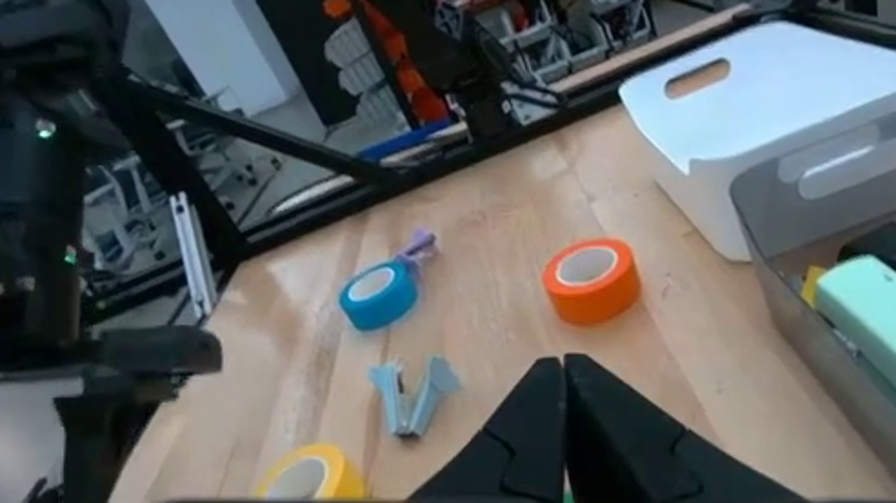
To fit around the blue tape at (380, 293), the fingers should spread 0.061 m.
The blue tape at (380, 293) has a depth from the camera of 0.477 m.
